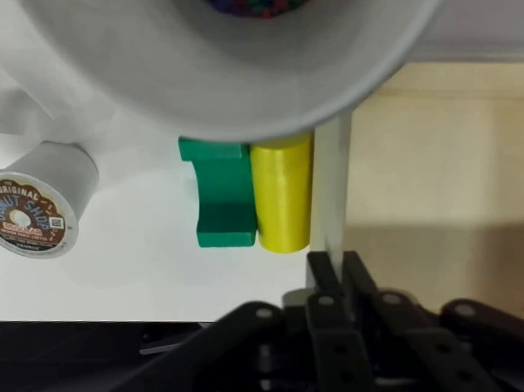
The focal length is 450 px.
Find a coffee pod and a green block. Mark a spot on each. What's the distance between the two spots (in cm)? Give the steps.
Coffee pod: pixel (30, 198), depth ≈ 19.7 cm
Green block: pixel (219, 159), depth ≈ 20.9 cm
Gap in the image plane ≈ 8.5 cm
Depth gap = 20.9 − 19.7 = 1.2 cm
Distance = √(gap in the image plane² + depth gap²) = √(8.5² + 1.2²) = 8.6 cm
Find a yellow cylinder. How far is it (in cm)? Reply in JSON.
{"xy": [282, 156], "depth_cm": 19.6}
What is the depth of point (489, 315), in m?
0.117
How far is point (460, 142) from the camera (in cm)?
20.5
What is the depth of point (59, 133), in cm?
22.4
